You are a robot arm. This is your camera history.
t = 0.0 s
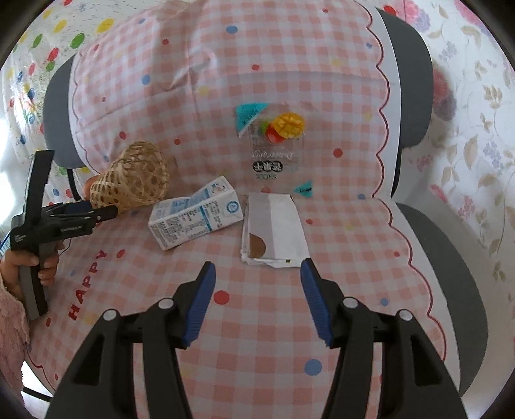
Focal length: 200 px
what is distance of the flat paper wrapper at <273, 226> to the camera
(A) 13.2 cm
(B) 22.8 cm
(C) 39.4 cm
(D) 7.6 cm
(B)

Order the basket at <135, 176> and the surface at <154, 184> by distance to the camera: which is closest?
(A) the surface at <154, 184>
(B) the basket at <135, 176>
(B)

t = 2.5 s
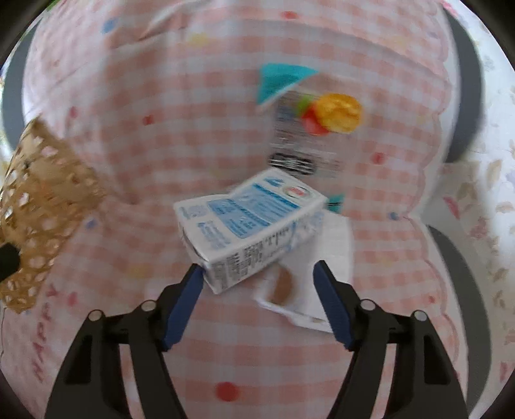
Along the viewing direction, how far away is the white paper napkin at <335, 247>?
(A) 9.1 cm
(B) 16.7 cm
(B)

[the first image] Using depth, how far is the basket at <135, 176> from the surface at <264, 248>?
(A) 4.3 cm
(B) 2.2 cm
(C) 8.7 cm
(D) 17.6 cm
(D)

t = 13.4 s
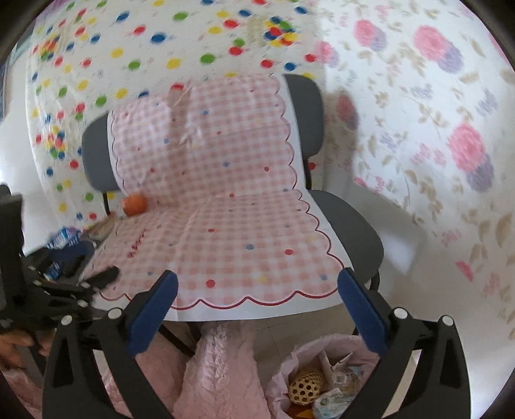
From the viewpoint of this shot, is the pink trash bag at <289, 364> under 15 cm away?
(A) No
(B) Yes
(A)

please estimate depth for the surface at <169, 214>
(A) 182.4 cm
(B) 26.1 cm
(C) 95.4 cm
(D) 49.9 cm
(D)

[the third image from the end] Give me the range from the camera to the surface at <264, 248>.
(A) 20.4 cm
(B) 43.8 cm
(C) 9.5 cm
(A)

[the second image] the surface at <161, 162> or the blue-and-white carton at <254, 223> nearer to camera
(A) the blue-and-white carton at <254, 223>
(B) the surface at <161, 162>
(A)

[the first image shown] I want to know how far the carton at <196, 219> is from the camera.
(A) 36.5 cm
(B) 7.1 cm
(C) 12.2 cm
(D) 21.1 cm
(D)

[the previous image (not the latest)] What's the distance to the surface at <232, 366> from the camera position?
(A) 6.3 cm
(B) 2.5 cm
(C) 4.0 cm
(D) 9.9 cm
(D)

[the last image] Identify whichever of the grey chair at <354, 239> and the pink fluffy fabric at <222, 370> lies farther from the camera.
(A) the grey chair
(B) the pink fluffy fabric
(A)

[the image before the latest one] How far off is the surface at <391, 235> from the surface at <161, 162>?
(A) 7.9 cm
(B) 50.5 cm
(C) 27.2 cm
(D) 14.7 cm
(C)

